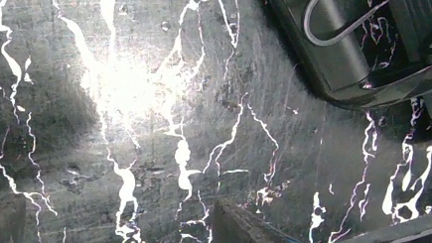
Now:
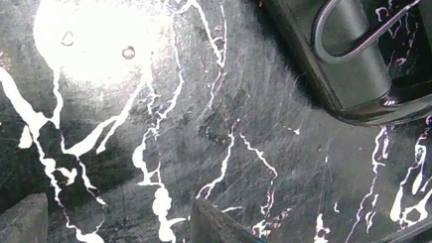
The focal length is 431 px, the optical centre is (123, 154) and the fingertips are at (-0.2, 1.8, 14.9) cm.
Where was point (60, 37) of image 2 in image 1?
[118, 7]
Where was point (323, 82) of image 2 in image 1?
[314, 66]
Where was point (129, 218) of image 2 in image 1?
[156, 162]
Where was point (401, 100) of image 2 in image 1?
[377, 84]
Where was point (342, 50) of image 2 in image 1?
[326, 37]
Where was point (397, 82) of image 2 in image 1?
[376, 72]
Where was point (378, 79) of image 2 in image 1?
[358, 66]
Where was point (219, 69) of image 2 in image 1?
[232, 48]
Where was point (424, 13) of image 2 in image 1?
[397, 21]
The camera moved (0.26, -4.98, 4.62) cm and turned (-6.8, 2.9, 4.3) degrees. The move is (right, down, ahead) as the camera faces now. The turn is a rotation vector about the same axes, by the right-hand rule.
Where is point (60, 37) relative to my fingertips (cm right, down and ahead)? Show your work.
In image 1: (118, 7)
Lens distortion: small
Without the rotation = (118, 7) rotated by (6.8, -2.9, -4.3) degrees = (82, -52)
Disparity in y = -52 − 37 = -89 px
Pixels from centre = -52 − 154 = -206 px
Depth = (focal length × move down − pixels from centre × move ahead) ÷ disparity = (431 × (-4.98) − (-206) × 4.62) ÷ (-89) = (-2146.38 − (-951.72)) ÷ (-89) = -1194.66 ÷ (-89) = 13.4 cm
Right of the camera = (x − centre x) × depth ÷ focal length = (60 − 123) × 13.4 ÷ 431 = -2.0 cm
Down from the camera = (y − centre y) × depth ÷ focal length = (37 − 154) × 13.4 ÷ 431 = -3.6 cm
Offset = (right, down, depth) − fingertips = (-2.0, -3.6, 13.4) − (-0.2, 1.8, 14.9) = (-1.8, -5.4, -1.5) cm
Between the fingers? no
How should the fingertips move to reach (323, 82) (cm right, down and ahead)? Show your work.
In image 1: (314, 66)
Lens distortion: small
Without the rotation = (314, 66) rotated by (6.8, -2.9, -4.3) degrees = (285, 0)
Disparity in y = 0 − 82 = -82 px
Pixels from centre = 0 − 154 = -154 px
Depth = (focal length × move down − pixels from centre × move ahead) ÷ disparity = (431 × (-4.98) − (-154) × 4.62) ÷ (-82) = (-2146.38 − (-711.48)) ÷ (-82) = -1434.9 ÷ (-82) = 17.5 cm
Right of the camera = (x − centre x) × depth ÷ focal length = (323 − 123) × 17.5 ÷ 431 = 8.1 cm
Down from the camera = (y − centre y) × depth ÷ focal length = (82 − 154) × 17.5 ÷ 431 = -2.9 cm
Offset = (right, down, depth) − fingertips = (8.1, -2.9, 17.5) − (-0.2, 1.8, 14.9) = (8.3, -4.7, 2.6) cm
Between the fingers? no
